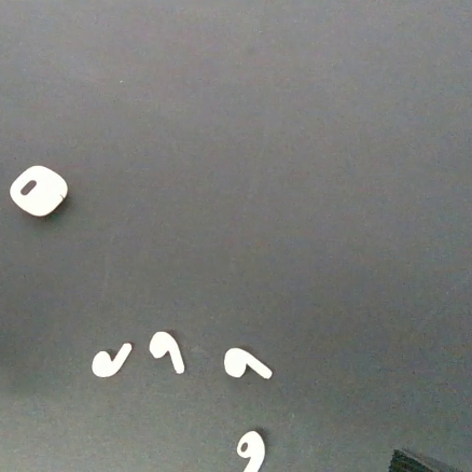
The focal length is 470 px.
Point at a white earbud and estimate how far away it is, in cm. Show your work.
Location: (162, 345)
Endpoints: (153, 337), (184, 368)
Apparent size = √((184 − 153)² + (368 − 337)²) = 44 px
Physical size ≈ 3.2 cm
Depth = focal length × physical size / apparent size = 470 × 3.2 / 44 = 34.2 cm
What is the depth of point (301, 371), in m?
0.31
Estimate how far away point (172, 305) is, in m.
0.36
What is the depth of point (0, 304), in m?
0.40
